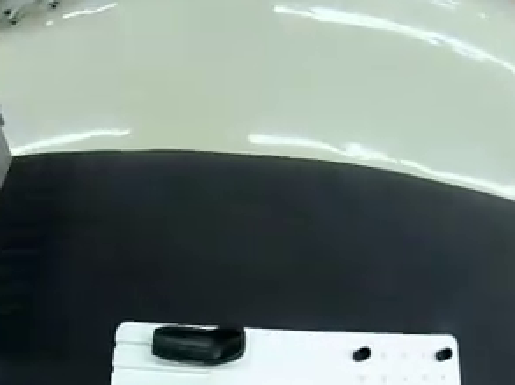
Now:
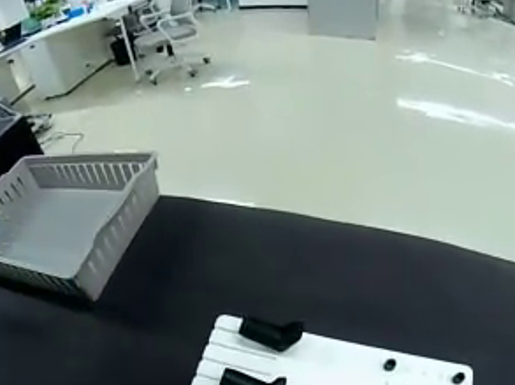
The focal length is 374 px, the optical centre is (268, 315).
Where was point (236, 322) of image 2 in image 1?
[144, 330]
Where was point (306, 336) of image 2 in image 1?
[250, 340]
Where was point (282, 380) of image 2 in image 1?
out of view
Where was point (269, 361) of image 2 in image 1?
[203, 379]
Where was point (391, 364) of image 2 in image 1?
[363, 353]
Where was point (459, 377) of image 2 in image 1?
[444, 352]
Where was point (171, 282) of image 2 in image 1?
[44, 282]
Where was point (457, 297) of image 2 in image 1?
[423, 245]
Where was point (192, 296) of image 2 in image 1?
[76, 295]
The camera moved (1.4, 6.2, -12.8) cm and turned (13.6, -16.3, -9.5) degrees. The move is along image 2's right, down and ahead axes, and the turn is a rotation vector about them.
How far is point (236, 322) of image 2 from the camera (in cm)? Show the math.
In image 1: (144, 330)
Lens distortion: too large to triangulate
Depth by eye ≈ 42.0 cm
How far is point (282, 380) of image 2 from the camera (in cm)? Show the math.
In image 1: out of view, so can't triangulate
Depth by eye ≈ 34.2 cm
